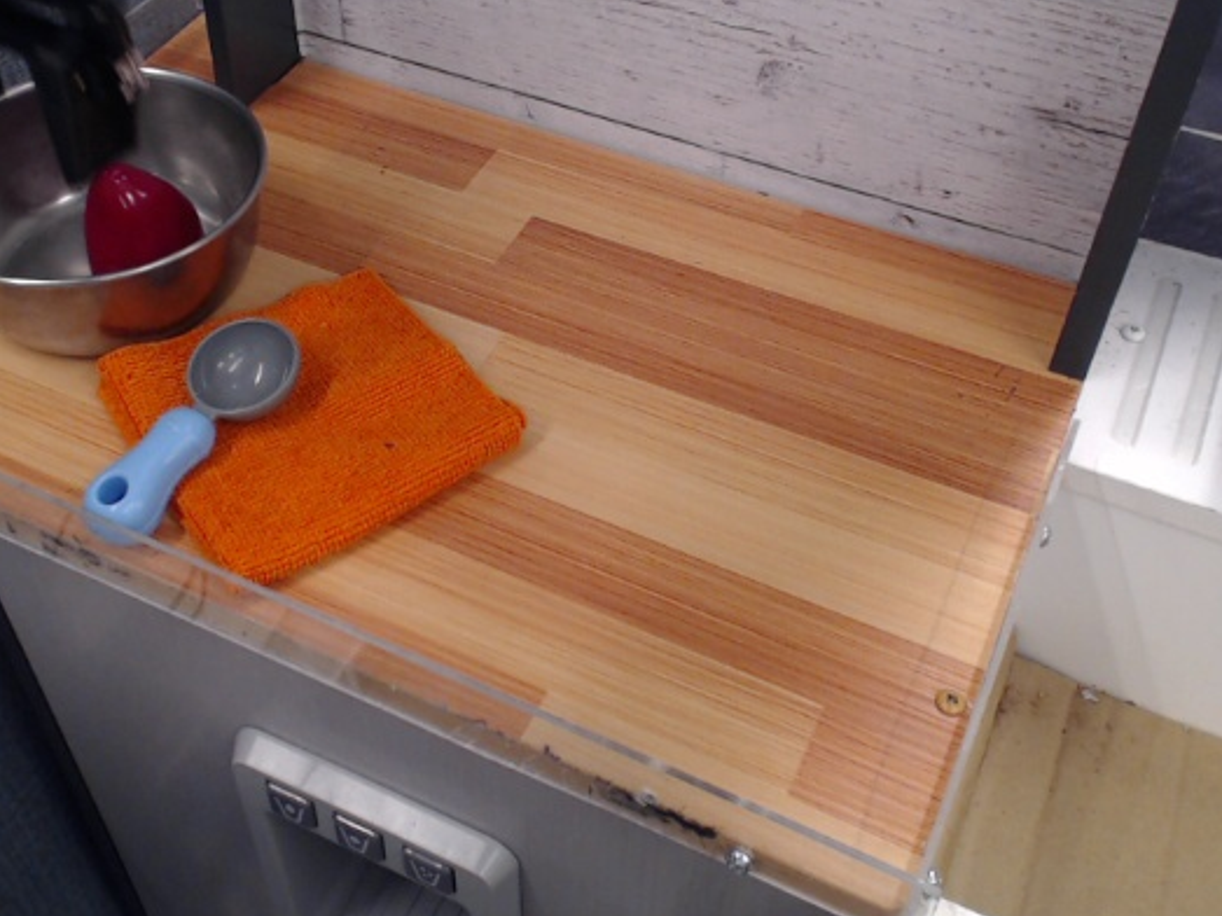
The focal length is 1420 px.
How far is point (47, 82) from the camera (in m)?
0.408
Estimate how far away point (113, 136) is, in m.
0.444
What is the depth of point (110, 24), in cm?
39.9
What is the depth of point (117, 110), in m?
0.440
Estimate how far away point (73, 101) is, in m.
0.410
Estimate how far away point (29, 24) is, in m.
0.418
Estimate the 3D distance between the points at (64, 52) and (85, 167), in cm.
4.1
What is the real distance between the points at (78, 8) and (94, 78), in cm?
2.4
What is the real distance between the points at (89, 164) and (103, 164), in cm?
1.4
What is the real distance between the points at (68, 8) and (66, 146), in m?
0.048
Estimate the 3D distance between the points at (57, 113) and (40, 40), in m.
0.021
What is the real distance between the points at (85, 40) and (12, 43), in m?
0.032
